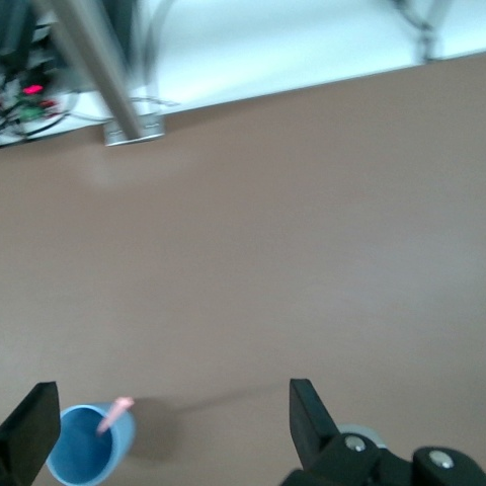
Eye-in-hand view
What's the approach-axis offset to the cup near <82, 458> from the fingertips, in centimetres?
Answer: 25
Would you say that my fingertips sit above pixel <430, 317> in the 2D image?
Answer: No.
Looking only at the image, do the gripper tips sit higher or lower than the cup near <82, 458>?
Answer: Higher.
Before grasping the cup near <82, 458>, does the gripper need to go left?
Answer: Yes.
